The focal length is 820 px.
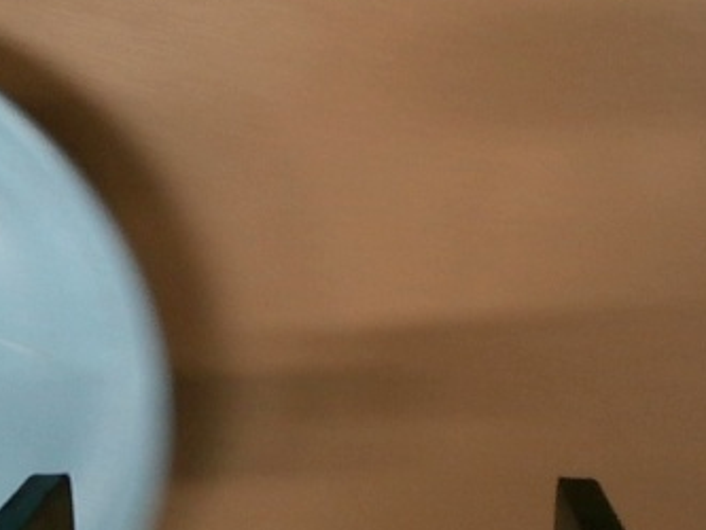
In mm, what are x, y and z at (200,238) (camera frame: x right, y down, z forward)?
(-42, -7, 226)

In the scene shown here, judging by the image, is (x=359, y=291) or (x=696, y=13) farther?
(x=359, y=291)

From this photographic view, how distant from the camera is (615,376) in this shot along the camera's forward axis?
0.735 ft

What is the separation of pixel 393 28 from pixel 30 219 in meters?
0.110

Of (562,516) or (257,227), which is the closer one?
(562,516)

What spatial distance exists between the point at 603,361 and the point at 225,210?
0.110 metres

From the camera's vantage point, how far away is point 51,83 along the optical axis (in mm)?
218

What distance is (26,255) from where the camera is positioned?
227 mm

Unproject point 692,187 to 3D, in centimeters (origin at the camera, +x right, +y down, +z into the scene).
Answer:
(8.7, -2.0, 20.9)

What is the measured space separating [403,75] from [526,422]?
0.101m

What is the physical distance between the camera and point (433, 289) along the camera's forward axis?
0.223 m

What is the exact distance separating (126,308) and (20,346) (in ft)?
0.165

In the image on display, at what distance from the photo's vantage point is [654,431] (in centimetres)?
22.7

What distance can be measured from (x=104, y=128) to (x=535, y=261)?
0.396 feet

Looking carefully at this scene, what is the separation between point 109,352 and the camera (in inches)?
8.97

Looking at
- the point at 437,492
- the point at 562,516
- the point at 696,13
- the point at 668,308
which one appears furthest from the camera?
the point at 437,492

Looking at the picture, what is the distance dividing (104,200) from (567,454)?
14.6 cm

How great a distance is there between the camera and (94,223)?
20.0cm

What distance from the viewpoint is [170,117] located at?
0.218 metres

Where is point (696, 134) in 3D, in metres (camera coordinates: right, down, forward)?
(0.087, -0.033, 0.205)

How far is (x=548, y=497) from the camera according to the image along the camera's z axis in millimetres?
236

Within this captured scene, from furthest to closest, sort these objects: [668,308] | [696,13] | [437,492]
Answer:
[437,492]
[668,308]
[696,13]

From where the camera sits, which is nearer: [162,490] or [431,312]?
[431,312]
